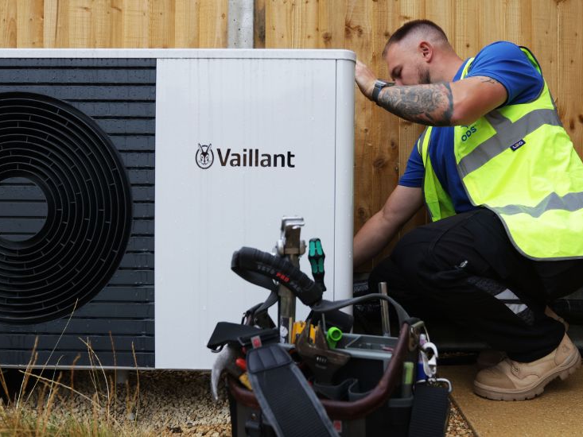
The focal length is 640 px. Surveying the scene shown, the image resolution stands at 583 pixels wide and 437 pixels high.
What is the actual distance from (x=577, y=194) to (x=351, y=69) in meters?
0.69

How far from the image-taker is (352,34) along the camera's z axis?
220 centimetres

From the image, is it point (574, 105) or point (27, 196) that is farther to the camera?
point (574, 105)

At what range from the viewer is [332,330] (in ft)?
3.59

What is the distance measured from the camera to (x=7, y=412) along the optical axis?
1.50 meters

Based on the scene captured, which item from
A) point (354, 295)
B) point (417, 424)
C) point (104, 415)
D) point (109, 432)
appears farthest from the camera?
point (354, 295)

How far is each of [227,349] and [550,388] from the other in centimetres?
116

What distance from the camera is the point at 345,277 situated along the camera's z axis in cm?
156

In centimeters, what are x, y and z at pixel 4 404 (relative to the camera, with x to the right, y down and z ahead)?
(-79, 51, 184)

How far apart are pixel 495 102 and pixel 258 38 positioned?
89 cm

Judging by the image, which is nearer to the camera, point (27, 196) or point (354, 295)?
point (27, 196)

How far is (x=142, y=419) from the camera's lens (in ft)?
5.51

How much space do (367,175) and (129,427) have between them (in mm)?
1158

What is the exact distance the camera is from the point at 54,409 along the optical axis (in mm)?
1708

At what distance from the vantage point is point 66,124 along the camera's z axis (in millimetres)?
1577

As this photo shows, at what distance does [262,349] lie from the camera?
40.5 inches

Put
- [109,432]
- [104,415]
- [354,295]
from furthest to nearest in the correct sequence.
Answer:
[354,295] > [104,415] > [109,432]

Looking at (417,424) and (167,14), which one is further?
(167,14)

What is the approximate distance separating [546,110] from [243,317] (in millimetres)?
1060

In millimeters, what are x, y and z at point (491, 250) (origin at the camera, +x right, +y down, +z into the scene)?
(523, 84, 1641)

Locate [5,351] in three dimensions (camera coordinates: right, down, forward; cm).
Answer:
(-69, 32, 162)

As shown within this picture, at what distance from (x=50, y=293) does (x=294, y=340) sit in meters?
0.75

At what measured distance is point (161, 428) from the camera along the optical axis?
1612mm
